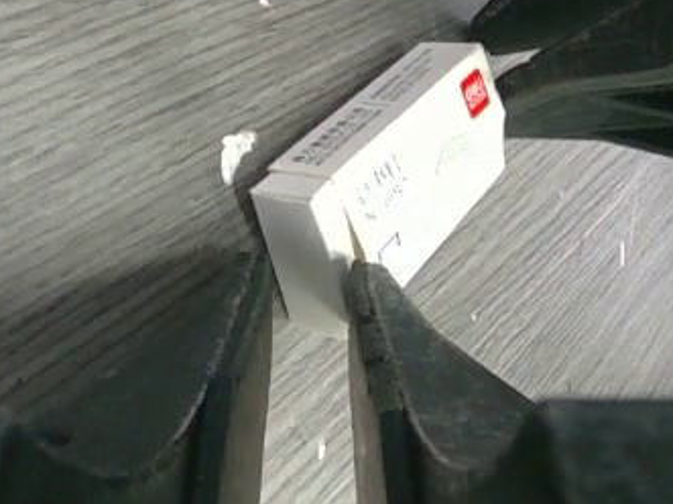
How far is pixel <509, 498> to pixel <5, 362>, in mm? Answer: about 95 millimetres
Given pixel <249, 415> and pixel <177, 70>, return the one closer to the camera. Answer: pixel <249, 415>
Please report the distance between the lens and pixel <214, 141>. Report lengths in mm. Answer: about 147 millimetres
